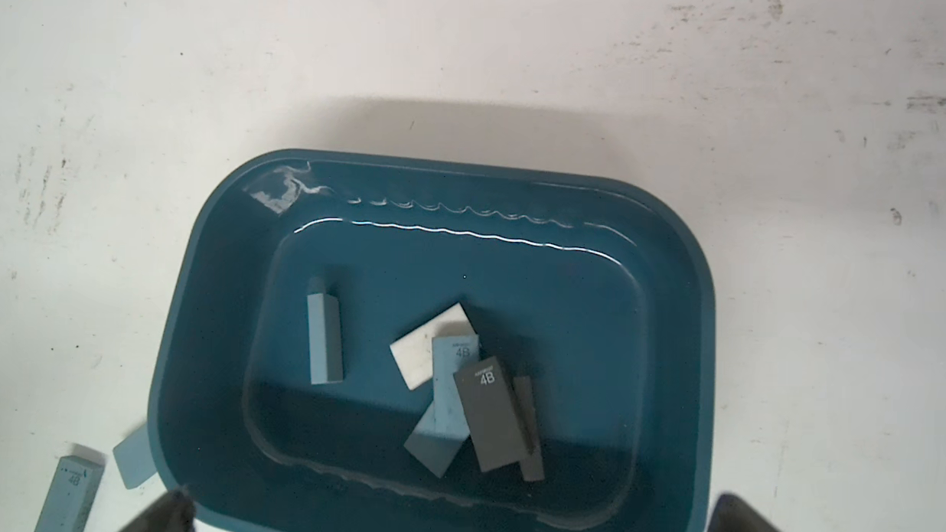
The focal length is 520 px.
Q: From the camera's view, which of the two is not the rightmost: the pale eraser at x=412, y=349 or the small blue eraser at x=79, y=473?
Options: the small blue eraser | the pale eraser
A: the small blue eraser
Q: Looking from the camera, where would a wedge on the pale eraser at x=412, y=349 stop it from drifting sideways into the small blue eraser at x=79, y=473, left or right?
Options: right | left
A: left
